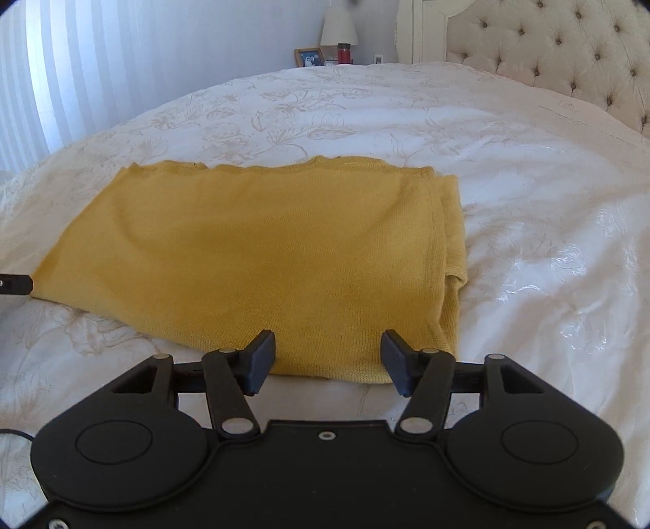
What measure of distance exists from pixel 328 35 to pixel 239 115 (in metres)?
1.240

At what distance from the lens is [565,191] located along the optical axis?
29.4 cm

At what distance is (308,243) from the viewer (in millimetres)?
228

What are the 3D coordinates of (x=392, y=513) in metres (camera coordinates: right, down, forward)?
(0.010, 0.038, 0.035)

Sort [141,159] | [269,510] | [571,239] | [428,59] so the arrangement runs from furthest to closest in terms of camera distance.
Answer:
[428,59] → [141,159] → [571,239] → [269,510]

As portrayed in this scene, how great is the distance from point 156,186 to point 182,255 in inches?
6.06

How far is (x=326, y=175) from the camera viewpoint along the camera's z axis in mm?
303

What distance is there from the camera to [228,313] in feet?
0.604

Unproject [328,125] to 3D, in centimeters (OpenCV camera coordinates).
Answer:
(-0.2, -20.9, 41.6)

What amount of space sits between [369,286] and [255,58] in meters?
1.613

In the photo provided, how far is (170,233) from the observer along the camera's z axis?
248 mm

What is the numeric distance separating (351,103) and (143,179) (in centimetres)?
37.5

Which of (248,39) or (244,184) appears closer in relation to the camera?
(244,184)

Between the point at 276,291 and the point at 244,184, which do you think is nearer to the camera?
the point at 276,291

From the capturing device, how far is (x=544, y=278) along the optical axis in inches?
7.91

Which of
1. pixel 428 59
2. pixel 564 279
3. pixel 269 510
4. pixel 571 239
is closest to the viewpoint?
pixel 269 510

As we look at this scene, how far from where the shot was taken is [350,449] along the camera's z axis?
0.050 m

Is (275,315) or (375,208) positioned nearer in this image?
(275,315)

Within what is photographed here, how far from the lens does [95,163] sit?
16.67 inches

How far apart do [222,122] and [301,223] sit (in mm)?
358

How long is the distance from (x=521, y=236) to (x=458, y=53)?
1195mm

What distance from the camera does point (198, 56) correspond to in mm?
1100

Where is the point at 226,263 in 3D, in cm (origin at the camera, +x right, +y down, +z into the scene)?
(-7.8, -0.3, 22.0)
